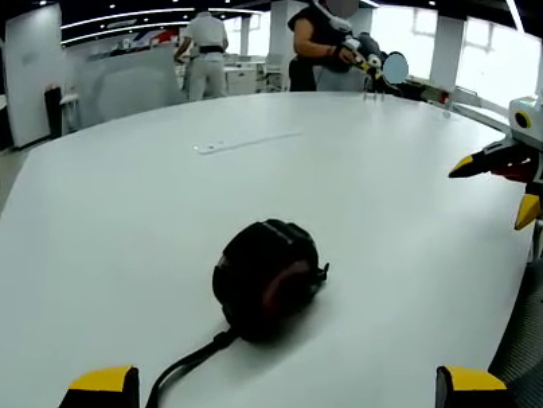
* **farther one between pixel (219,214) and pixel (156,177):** pixel (156,177)
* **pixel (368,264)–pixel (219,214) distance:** 0.205 m
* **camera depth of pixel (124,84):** 1.001 m
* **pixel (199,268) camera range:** 0.294 m
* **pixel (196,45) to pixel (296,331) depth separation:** 2.105 m
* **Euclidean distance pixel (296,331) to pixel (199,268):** 0.127 m
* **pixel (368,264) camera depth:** 0.304 m
